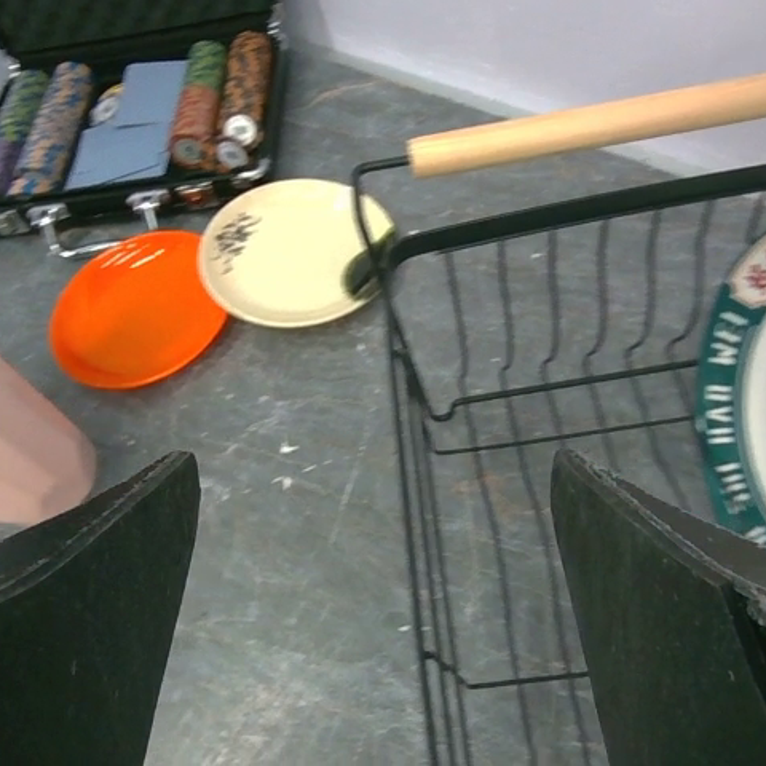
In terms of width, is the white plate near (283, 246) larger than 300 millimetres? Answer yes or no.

No.

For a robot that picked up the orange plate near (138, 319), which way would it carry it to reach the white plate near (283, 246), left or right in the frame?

right

